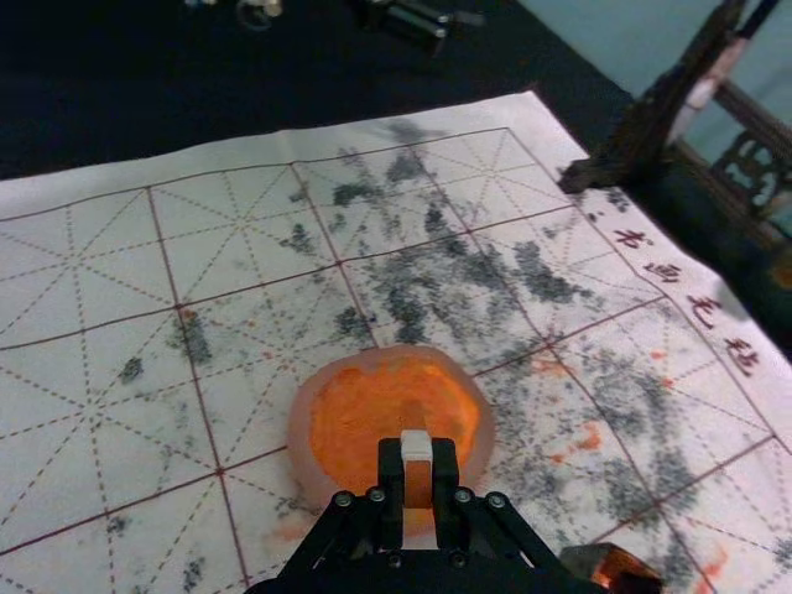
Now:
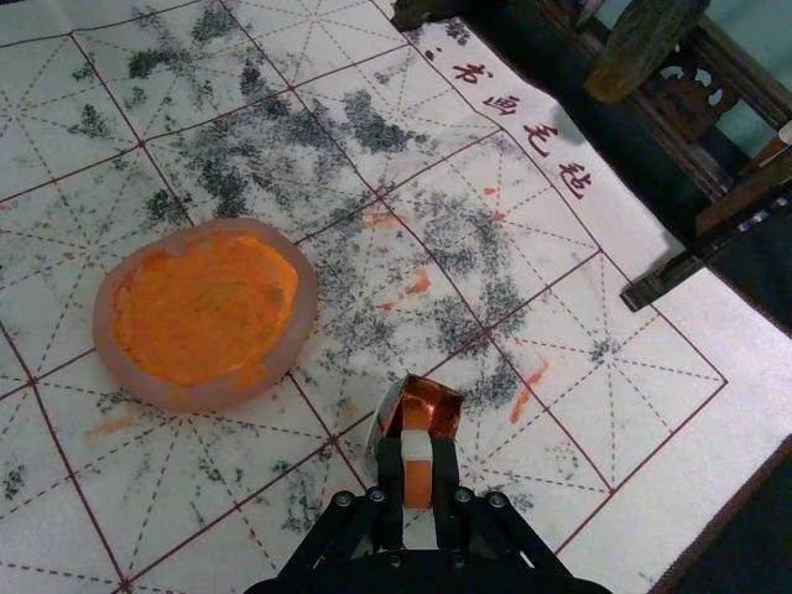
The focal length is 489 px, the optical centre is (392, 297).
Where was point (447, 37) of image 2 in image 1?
[608, 203]
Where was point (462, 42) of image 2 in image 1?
[622, 210]
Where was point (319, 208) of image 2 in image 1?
[491, 347]
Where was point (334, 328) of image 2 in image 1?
[504, 471]
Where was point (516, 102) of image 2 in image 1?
[678, 271]
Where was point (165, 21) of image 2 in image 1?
[365, 162]
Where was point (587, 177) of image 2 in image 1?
[754, 356]
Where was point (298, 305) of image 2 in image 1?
[478, 443]
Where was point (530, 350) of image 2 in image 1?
[705, 535]
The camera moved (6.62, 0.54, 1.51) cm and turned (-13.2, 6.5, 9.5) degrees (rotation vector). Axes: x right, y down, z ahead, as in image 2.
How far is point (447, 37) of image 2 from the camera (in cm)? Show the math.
Match in image 1: (608, 203)
Lens distortion: small
Corrected for the turn = (608, 203) rotated by (13.2, -6.5, -9.5) degrees = (531, 53)
Parallax in x = 531 - 447 = 84 px
Pixels from centre = 531 - 392 = 139 px
Depth = (focal length × move right - pixels from centre × move ahead) / parallax = (489 × 6.62 - 139 × 1.51) / 84 = (3237.18 - 209.89) / 84 = 3027.29 / 84 = 36.0 cm
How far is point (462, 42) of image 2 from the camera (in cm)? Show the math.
Match in image 1: (622, 210)
Lens distortion: small
Corrected for the turn = (622, 210) rotated by (13.2, -6.5, -9.5) degrees = (545, 59)
Parallax in x = 545 - 462 = 83 px
Pixels from centre = 545 - 392 = 153 px
Depth = (focal length × move right - pixels from centre × move ahead) / parallax = (489 × 6.62 - 153 × 1.51) / 83 = (3237.18 - 231.03) / 83 = 3006.15 / 83 = 36.2 cm
